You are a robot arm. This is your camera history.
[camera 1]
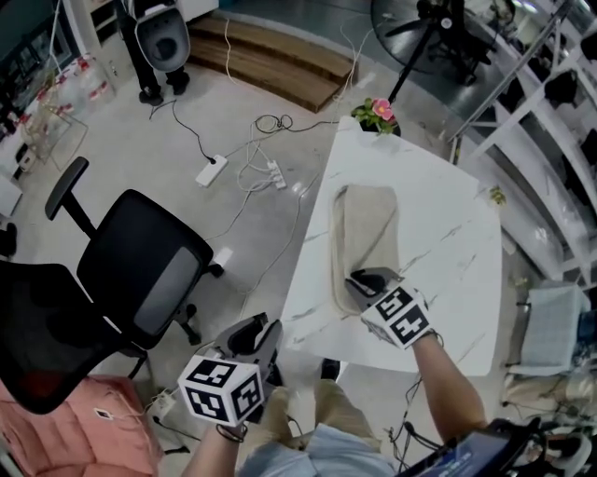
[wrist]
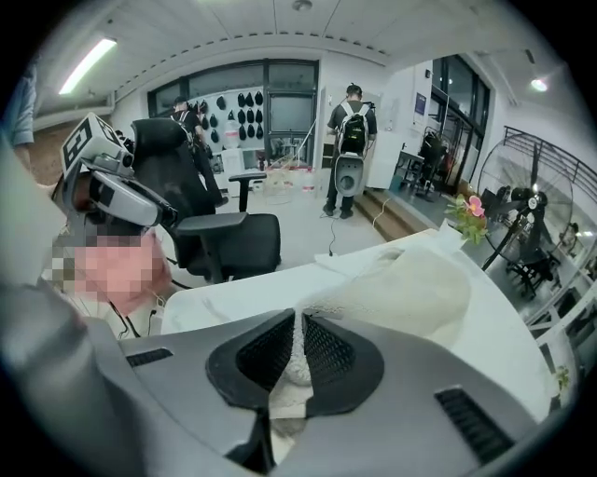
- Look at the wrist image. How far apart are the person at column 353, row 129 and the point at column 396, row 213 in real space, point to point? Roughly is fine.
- 1.2 meters
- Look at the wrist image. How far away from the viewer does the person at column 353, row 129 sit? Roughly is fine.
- 1.2 meters
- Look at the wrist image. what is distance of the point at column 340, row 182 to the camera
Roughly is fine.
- 1.6 meters
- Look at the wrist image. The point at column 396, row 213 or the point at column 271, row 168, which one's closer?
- the point at column 396, row 213
